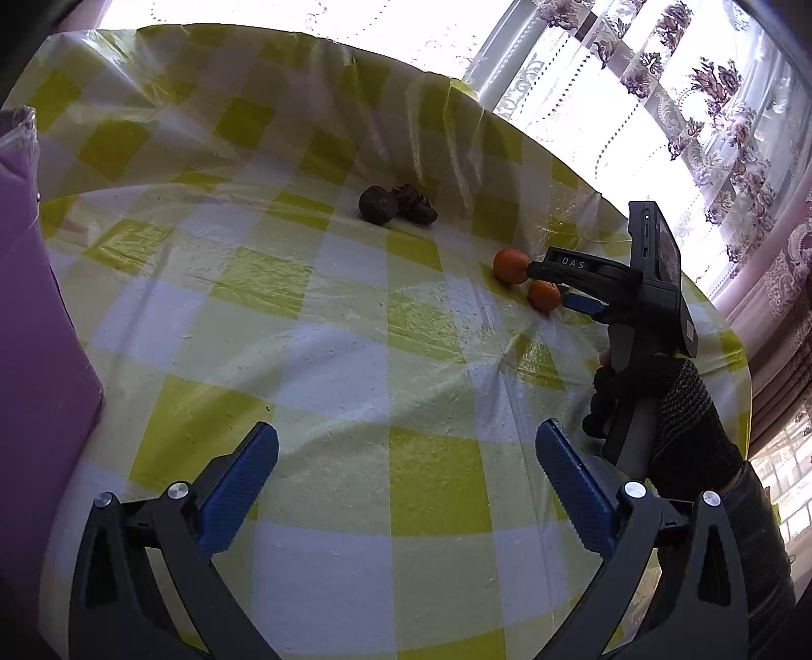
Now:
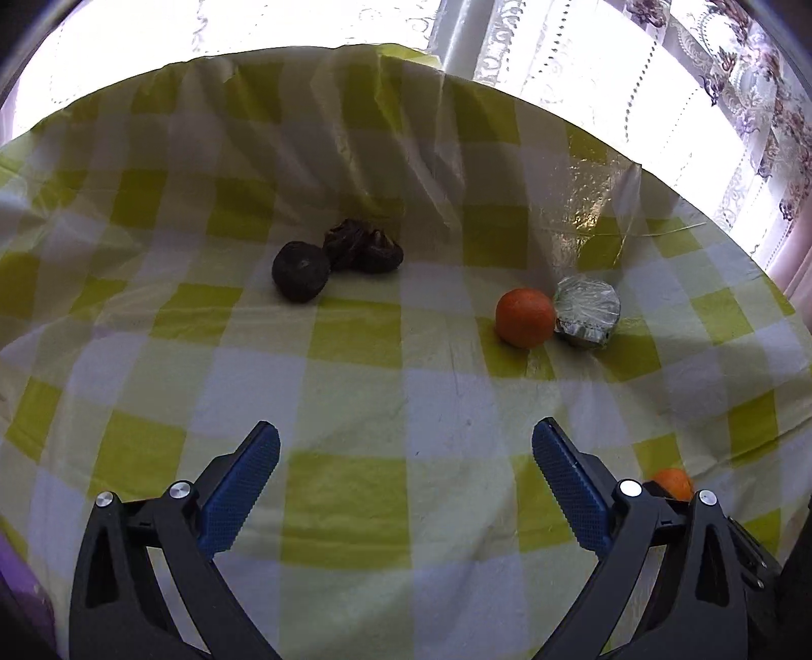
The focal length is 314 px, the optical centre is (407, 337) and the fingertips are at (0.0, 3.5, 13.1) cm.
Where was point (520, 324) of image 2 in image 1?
[509, 266]
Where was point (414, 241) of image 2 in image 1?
[442, 211]
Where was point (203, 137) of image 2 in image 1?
[314, 97]
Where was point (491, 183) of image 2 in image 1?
[498, 184]
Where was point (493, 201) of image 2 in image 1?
[497, 196]
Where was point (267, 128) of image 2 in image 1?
[365, 108]
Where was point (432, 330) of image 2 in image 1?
[455, 261]
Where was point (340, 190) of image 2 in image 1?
[401, 165]
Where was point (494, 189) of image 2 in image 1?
[500, 189]
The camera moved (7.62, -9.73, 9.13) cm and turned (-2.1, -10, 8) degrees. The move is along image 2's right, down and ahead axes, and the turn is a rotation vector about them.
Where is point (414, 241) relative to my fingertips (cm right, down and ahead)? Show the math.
Match in image 1: (442, 211)
Lens distortion: small
Corrected for the turn = (442, 211) rotated by (2.1, 10, -8) degrees = (480, 186)
Parallax in x = 480 - 414 = 66 px
Pixels from centre = 480 - 407 = 73 px
Depth = (focal length * move right - pixels from centre * move ahead) / parallax = (314 * 7.62 - 73 * 9.13) / 66 = (2392.68 - 666.49) / 66 = 1726.19 / 66 = 26.2 cm
Right of the camera: about 0.6 cm
Down from the camera: about -8.2 cm
Offset = (right, down, depth) - fingertips = (0.6, -8.2, 26.2) - (0.0, 3.5, 13.1) = (0.6, -11.7, 13.1) cm
Between the fingers? no
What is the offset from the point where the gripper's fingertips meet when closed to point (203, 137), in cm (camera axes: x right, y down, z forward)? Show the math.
Match in image 1: (314, 97)
Lens distortion: too large to triangulate
Depth: about 17.7 cm
Right of the camera: about -16.8 cm
Down from the camera: about -16.5 cm
Offset = (right, down, depth) - fingertips = (-16.8, -16.5, 17.7) - (0.0, 3.5, 13.1) = (-16.8, -20.0, 4.6) cm
Between the fingers? no
